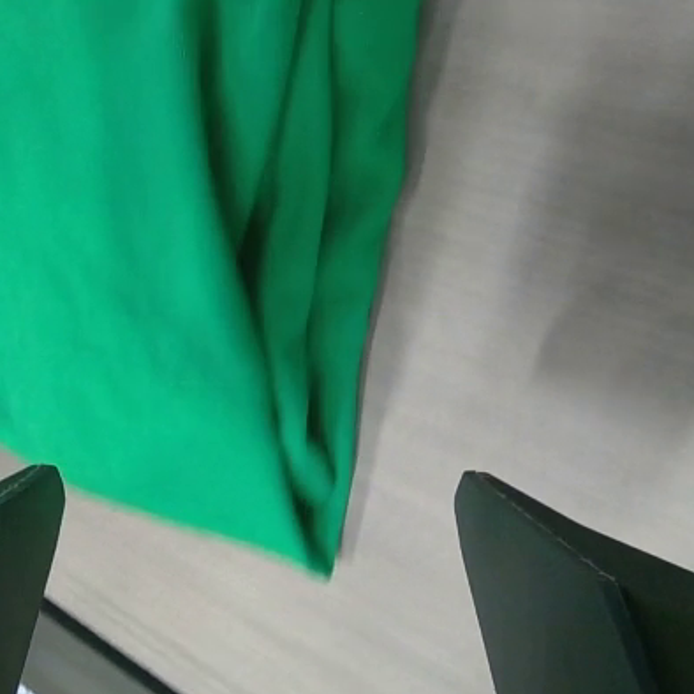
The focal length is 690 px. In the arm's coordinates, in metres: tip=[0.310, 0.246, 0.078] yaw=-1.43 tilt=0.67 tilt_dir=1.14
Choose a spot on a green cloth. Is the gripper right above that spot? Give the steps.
Green cloth: at (101, 198)
Going straight down, the gripper lands at: (379, 370)
Gap right in the image: about -0.064 m
Gap up in the image: about 0.045 m
Image right, in the arm's axes = (cos(yaw), sin(yaw)) = (cos(-1.43), sin(-1.43)) = (0.140, -0.990)
Image up, in the arm's axes = (-sin(yaw), cos(yaw)) = (0.990, 0.140)
Move = gap right * image right + gap up * image up = -0.064 * (0.140, -0.990) + 0.045 * (0.990, 0.140) = (0.036, 0.070) m
Goal = tip + move = (0.310, 0.246) + (0.036, 0.070) = (0.346, 0.316) m
Length of the move = sqrt(0.036^2 + 0.070^2) = 0.079 m
Lined up (within 0.02 m)? 0.079 >= 0.02, so no
